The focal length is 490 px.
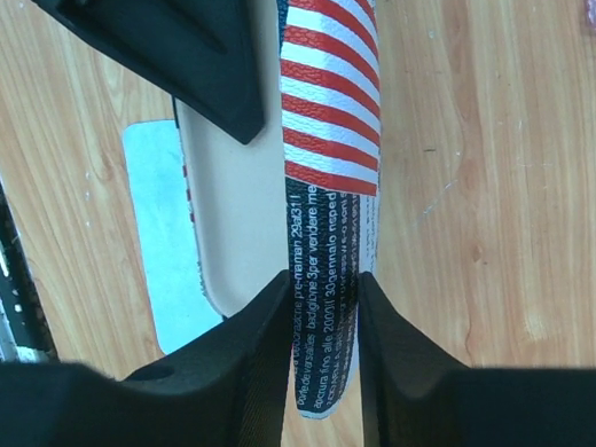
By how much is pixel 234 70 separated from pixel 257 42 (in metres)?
0.01

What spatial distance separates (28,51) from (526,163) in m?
0.28

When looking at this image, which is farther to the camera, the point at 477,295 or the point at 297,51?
the point at 477,295

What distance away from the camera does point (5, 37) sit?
270mm

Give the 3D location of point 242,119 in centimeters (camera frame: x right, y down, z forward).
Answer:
(-2.0, -3.9, 18.8)

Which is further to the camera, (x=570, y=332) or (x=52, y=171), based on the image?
(x=570, y=332)

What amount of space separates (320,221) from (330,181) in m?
0.01

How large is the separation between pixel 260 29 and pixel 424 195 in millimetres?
151

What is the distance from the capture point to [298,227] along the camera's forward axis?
5.10 inches

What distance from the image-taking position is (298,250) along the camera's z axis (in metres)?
0.13

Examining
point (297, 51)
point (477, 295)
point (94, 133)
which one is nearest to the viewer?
point (297, 51)

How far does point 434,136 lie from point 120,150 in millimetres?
178

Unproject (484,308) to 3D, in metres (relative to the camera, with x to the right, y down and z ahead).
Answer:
(0.119, 0.054, 0.305)

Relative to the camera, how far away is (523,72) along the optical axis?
273 millimetres

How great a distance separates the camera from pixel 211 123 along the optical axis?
20.8 centimetres

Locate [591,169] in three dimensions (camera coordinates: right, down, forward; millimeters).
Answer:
(180, -33, 285)

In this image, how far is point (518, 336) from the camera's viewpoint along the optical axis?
0.31m

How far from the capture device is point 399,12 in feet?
0.87

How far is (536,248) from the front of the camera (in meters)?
0.30

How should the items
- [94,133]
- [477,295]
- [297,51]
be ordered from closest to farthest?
[297,51]
[94,133]
[477,295]

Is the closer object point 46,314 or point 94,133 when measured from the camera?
point 94,133

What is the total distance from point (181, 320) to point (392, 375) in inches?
9.74

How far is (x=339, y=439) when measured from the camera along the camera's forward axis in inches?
12.75
